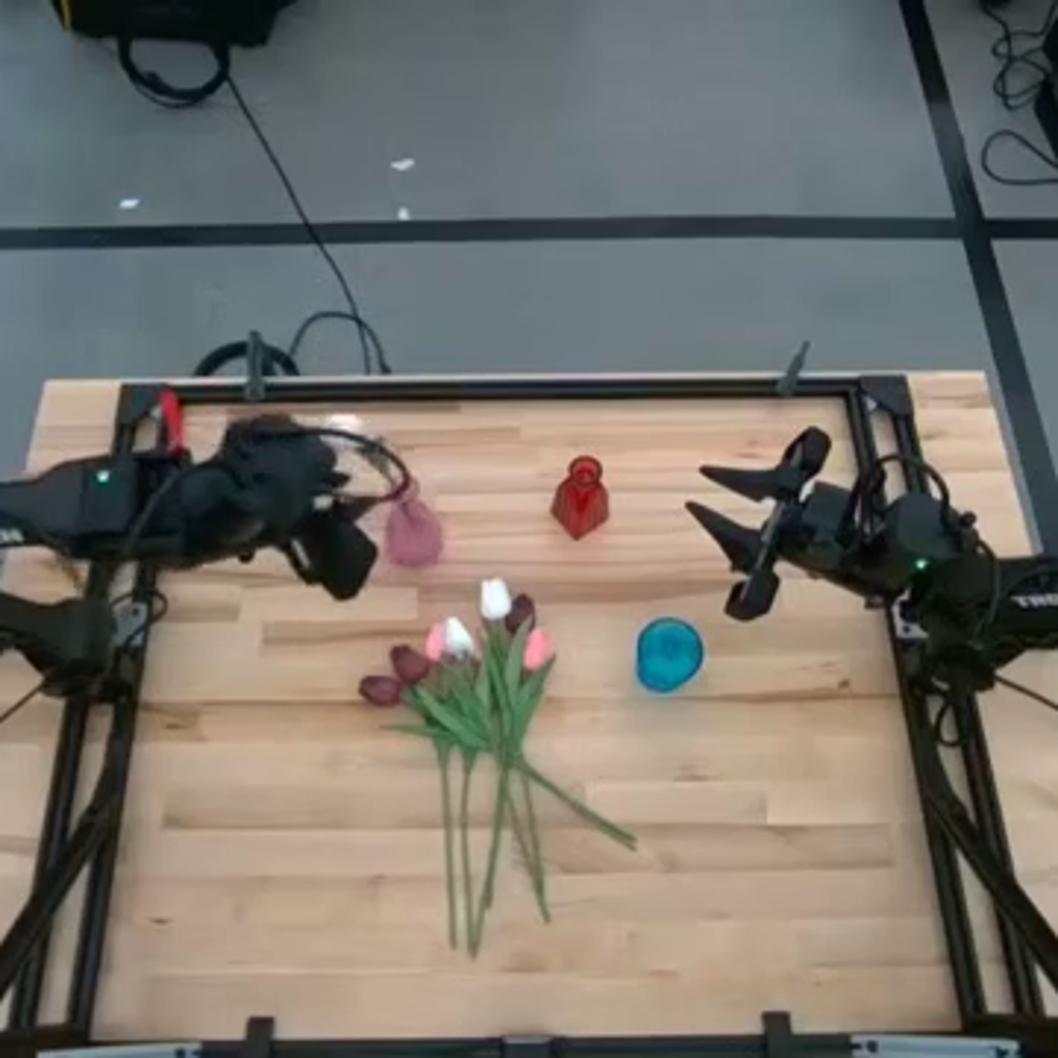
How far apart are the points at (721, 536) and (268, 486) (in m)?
0.422
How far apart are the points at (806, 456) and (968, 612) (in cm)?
19.8
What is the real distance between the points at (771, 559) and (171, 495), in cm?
52.1
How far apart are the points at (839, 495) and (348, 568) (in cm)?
41.9
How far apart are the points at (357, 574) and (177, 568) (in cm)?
14.0
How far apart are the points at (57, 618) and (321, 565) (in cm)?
30.1
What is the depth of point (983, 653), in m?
0.893
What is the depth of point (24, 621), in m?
0.863
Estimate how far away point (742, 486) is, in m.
0.890
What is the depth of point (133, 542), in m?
0.664
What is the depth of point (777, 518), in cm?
87.2
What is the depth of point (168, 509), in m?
0.677
